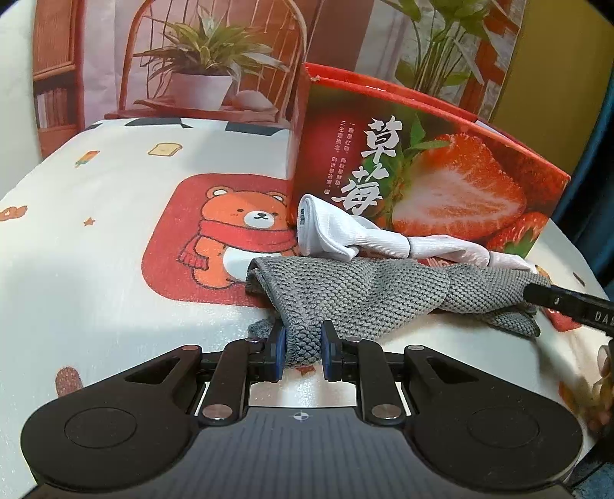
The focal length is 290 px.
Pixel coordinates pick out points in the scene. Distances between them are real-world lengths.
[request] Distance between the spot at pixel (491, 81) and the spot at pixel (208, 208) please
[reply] Somewhere around 70.8cm.
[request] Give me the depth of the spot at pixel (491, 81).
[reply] About 48.3cm from the camera.
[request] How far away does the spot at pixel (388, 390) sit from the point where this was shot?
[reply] Close to 6.7cm.
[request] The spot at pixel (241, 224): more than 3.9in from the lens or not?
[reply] yes
